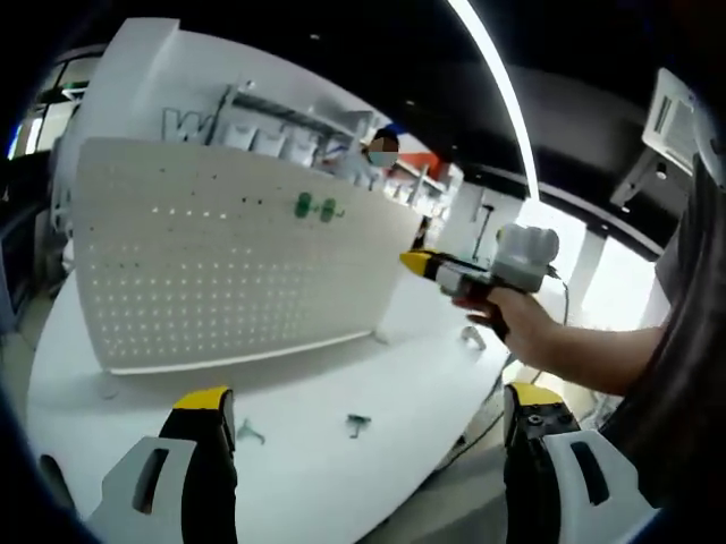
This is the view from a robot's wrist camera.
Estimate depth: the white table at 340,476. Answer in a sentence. The white table at 340,476 lies at roughly 10.3 inches from the camera.
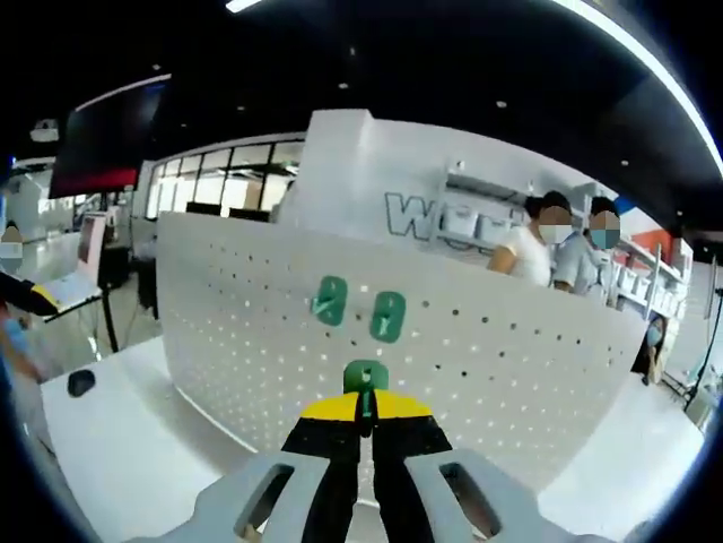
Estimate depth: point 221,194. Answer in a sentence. Point 221,194 lies at roughly 146.5 inches from the camera.
